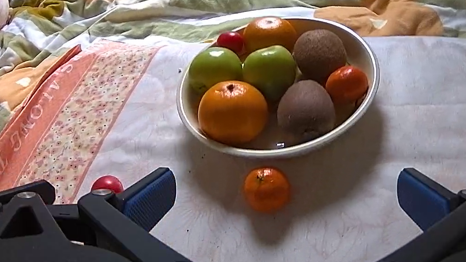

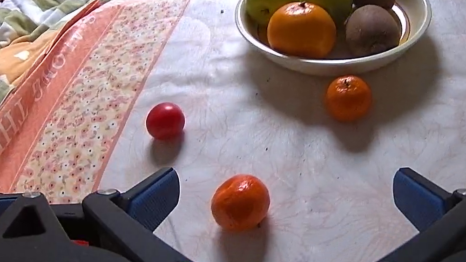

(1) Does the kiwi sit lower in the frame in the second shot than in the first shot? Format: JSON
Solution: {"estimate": "no"}
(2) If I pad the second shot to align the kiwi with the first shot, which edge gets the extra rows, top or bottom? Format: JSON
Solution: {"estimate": "top"}
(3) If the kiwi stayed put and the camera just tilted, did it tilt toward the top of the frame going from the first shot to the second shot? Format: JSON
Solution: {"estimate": "no"}
